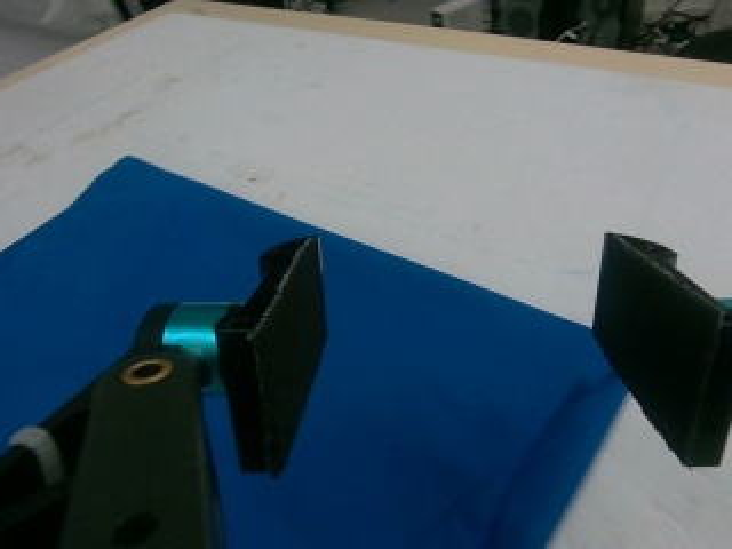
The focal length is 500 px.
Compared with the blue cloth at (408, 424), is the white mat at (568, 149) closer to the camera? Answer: No
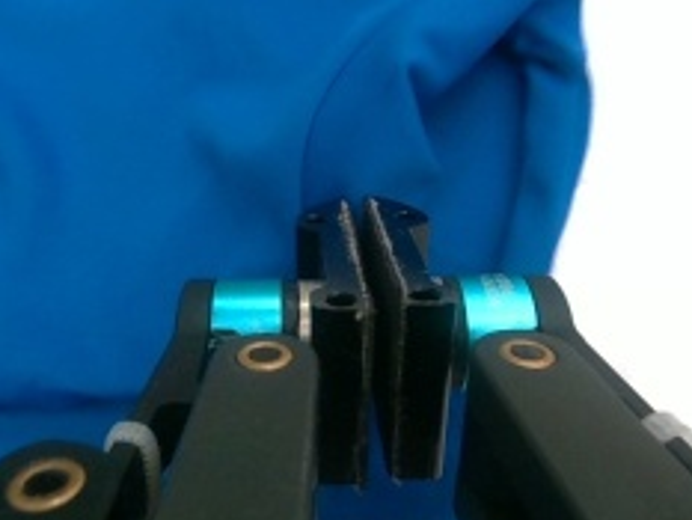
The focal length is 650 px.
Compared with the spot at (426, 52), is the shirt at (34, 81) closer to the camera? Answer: No
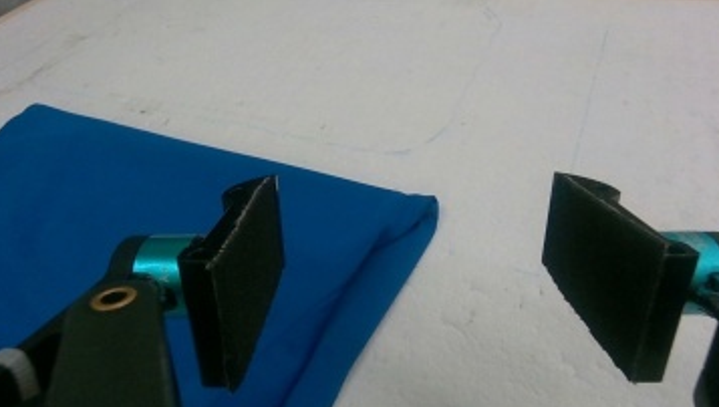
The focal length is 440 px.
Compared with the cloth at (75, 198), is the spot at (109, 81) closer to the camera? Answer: No
